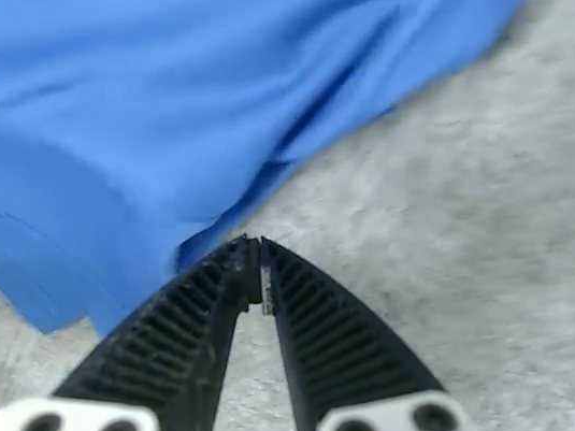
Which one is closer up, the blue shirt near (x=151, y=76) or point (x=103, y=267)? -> The blue shirt near (x=151, y=76)
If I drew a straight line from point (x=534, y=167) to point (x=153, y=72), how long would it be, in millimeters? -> 124 mm
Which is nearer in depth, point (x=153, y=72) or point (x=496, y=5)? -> Point (x=496, y=5)
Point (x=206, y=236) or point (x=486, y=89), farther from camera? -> Point (x=206, y=236)
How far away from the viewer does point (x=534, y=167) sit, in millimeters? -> 154 mm
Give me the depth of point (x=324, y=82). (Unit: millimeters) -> 148 mm
